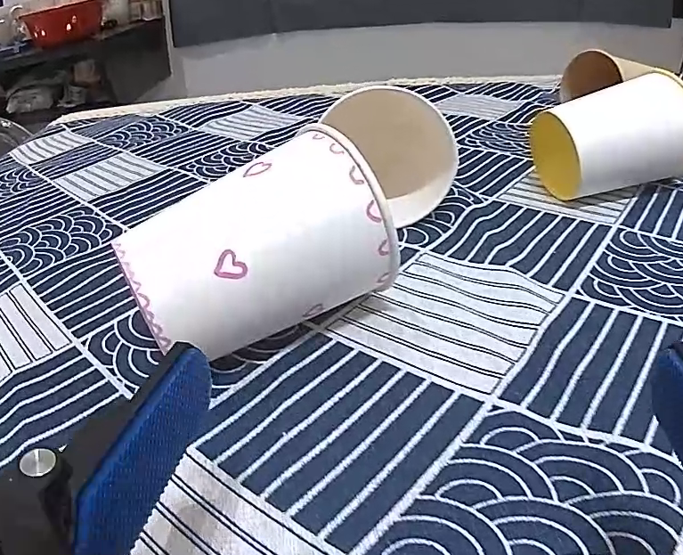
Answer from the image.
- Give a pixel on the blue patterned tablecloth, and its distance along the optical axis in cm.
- 519,416, 16.6 centimeters
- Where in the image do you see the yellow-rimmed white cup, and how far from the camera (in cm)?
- 617,149, 26.5 centimeters
